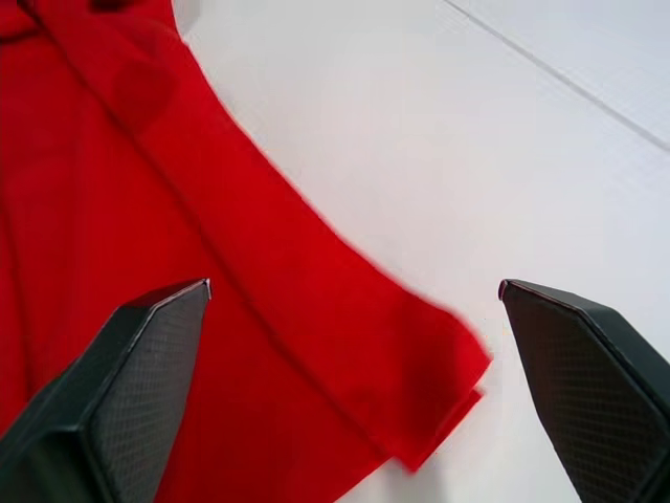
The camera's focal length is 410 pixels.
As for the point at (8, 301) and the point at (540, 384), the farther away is the point at (8, 301).
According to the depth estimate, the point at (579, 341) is 2.7 in from the camera.
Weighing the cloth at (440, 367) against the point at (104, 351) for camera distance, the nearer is the point at (104, 351).
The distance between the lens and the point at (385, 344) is 5.4 in.
